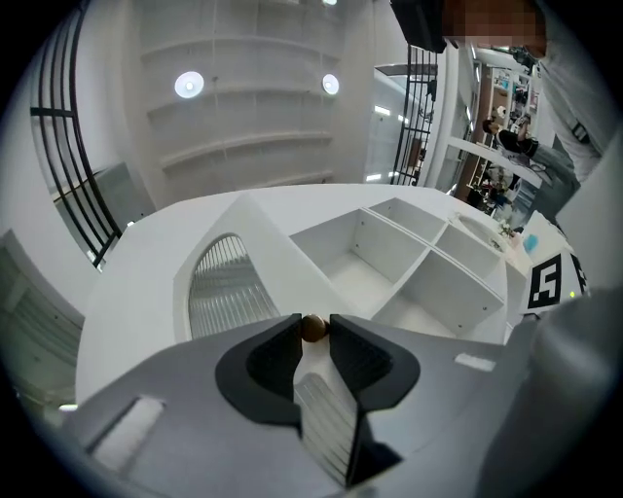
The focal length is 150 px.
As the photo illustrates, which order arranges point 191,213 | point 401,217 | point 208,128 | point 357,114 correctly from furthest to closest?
point 357,114
point 208,128
point 191,213
point 401,217

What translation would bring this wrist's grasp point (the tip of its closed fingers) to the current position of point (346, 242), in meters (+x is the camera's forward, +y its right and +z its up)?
(0.559, 0.145, 0.069)

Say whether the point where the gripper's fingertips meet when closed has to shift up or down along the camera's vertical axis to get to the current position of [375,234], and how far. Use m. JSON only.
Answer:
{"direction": "up", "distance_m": 0.100}

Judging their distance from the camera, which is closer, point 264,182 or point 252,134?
point 252,134

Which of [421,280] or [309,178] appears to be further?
[309,178]

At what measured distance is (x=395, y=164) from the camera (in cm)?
348.1

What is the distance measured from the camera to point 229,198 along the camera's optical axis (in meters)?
1.302

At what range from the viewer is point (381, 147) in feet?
13.764

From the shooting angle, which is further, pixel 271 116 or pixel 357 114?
pixel 357 114

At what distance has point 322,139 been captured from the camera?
3929mm

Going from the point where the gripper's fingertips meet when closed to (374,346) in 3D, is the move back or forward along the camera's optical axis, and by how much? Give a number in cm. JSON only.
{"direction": "back", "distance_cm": 4.9}

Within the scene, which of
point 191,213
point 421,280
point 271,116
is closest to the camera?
point 421,280

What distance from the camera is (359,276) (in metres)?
0.621

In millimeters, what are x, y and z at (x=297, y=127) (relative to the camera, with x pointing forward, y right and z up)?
(3389, -427, 3257)

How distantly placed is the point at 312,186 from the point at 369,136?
395.8 cm

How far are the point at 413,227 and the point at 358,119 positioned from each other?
15.299ft

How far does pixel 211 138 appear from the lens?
8.347ft

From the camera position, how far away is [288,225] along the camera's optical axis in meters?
0.919

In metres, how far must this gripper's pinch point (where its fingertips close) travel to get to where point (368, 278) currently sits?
0.561

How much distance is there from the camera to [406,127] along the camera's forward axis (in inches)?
110.13

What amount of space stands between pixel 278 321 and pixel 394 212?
2.755ft

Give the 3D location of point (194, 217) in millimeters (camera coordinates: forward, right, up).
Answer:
(1033, -1002, 243)

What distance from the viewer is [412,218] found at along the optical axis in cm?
67.4

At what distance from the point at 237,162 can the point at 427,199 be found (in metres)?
4.019

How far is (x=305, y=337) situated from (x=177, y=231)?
1272mm

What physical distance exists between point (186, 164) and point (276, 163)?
2316 mm

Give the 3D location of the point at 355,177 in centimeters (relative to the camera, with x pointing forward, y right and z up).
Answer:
(462.9, 145.5, 233.9)
